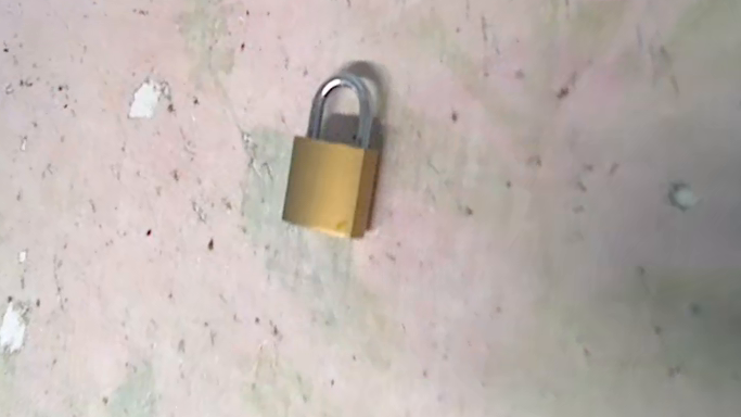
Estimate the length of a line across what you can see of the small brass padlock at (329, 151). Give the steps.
True size ≈ 2.1 cm
Opposite edges: (293, 146), (378, 159)
Size in pixels = √((378 - 293)² + (159 - 146)²) = 86 px
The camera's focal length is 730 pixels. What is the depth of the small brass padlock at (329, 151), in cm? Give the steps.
Depth = focal length × true size / size in pixels = 730 × 2.1 / 86 = 17.8 cm
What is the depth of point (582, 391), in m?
0.143
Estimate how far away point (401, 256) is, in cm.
16.7
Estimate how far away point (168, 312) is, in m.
0.209
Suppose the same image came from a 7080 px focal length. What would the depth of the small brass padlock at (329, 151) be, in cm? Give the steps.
Depth = focal length × true size / size in pixels = 7080 × 2.1 / 86 = 172.9 cm
